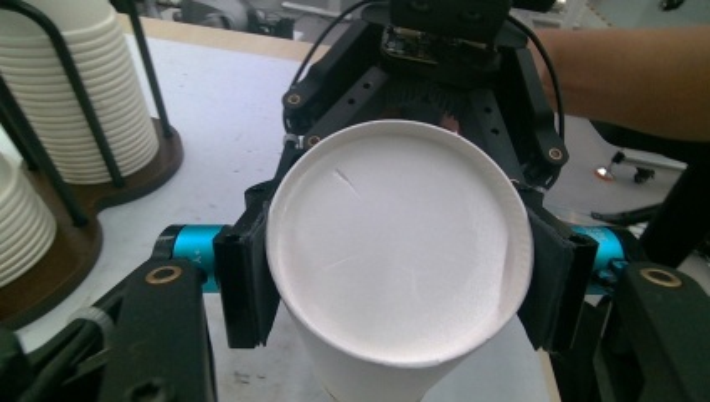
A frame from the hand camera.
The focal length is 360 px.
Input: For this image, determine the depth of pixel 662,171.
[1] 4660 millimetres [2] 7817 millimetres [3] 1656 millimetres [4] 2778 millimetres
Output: [3] 1656 millimetres
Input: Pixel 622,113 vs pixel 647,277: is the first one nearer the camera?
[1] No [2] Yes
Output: [1] No
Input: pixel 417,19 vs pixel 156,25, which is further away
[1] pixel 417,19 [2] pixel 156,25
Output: [2] pixel 156,25
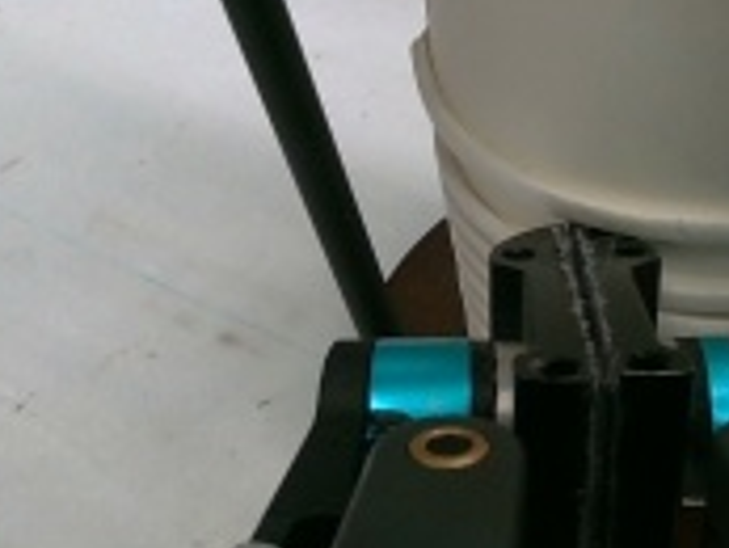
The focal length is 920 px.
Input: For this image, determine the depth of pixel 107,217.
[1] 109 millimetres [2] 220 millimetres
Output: [2] 220 millimetres
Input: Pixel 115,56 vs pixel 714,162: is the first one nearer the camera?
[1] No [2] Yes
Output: [1] No
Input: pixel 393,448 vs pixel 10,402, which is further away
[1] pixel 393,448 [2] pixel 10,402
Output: [2] pixel 10,402
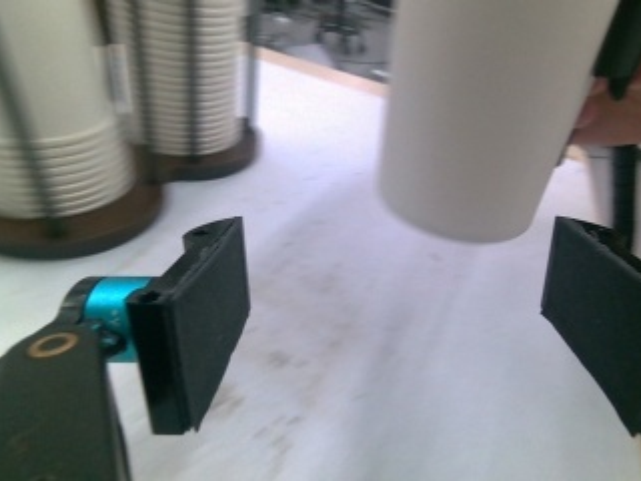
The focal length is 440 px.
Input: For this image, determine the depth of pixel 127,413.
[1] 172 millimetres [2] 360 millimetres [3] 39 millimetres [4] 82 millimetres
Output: [1] 172 millimetres
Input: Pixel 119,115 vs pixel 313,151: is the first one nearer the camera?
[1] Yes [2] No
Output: [1] Yes
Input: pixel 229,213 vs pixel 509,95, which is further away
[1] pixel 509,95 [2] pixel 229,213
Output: [2] pixel 229,213
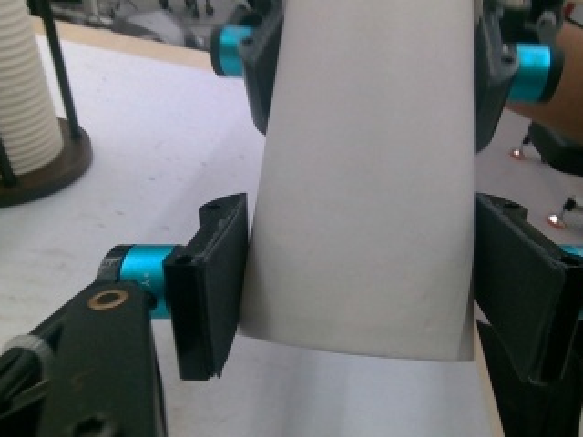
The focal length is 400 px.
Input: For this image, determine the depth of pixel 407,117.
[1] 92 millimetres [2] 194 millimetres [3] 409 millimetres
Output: [1] 92 millimetres
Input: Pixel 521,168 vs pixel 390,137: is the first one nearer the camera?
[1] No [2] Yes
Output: [1] No
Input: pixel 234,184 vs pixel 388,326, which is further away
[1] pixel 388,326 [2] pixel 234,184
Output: [2] pixel 234,184
